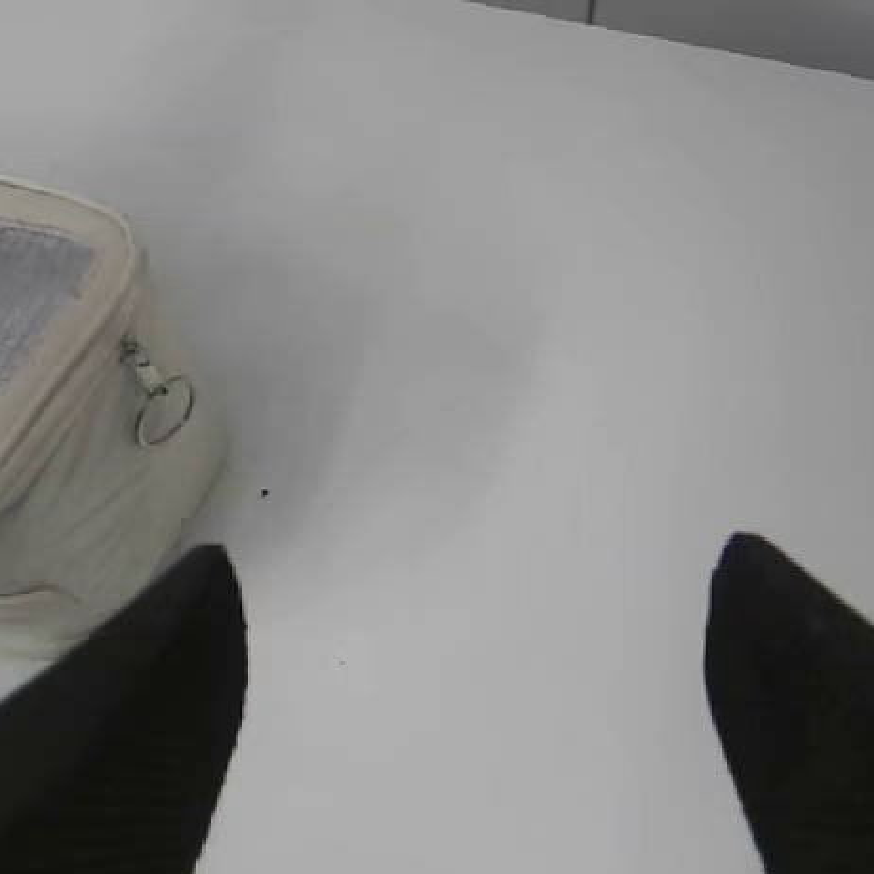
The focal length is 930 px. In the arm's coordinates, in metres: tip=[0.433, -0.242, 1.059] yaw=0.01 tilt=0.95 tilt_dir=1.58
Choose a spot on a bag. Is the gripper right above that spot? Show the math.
Bag: pixel (48, 476)
Spot straight below the gripper: (461, 848)
Offset right in the image ≈ -0.130 m
Offset up in the image ≈ 0.096 m
Image right, in the arm's axes = (cos(yaw), sin(yaw)) = (cos(0.01), sin(0.01)) = (1.000, 0.010)
Image up, in the arm's axes = (-sin(yaw), cos(yaw)) = (-0.010, 1.000)
Move = offset right * image right + offset up * image up = -0.130 * (1.000, 0.010) + 0.096 * (-0.010, 1.000) = (-0.131, 0.095) m
Goal = tip + move = (0.433, -0.242) + (-0.131, 0.095) = (0.302, -0.147) m
Length of the move = sqrt((-0.131)^2 + 0.095^2) = 0.162 m
Lined up (within 0.02 m)? 0.162 >= 0.02, so no
